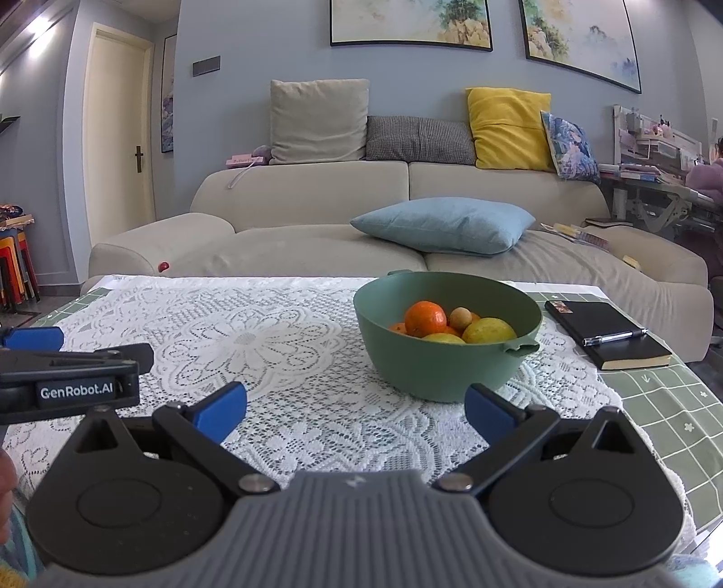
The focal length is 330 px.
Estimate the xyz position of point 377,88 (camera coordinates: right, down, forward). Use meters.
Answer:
(0.099, -1.015, 1.361)

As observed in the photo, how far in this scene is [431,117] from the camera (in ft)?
4.554

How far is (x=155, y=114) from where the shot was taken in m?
2.358

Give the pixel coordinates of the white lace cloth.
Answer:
(253, 344)

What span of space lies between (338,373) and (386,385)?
0.056 meters

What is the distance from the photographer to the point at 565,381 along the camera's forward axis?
32.8cm

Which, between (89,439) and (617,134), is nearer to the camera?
(89,439)

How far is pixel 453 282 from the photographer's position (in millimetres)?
427

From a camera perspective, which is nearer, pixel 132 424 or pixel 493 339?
pixel 132 424

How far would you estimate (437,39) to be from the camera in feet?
4.014

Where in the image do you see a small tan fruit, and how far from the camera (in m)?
[461, 317], 0.365 m

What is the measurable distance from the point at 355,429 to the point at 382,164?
1296mm

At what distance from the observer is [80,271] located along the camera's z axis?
1855 mm

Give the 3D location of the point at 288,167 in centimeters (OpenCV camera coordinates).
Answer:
(-29.8, -60.4, 139.4)

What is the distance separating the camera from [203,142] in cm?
150.9

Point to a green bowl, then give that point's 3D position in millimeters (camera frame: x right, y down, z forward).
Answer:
[434,371], at (66, 57, 280)

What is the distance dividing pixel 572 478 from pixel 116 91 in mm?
3328

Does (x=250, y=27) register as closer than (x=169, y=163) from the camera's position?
Yes

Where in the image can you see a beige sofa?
(316, 217)

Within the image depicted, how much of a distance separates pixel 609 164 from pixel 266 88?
185.9 cm

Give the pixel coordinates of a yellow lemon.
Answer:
[490, 330]

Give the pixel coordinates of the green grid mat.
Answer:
[669, 407]

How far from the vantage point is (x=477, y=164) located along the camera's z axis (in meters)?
1.325
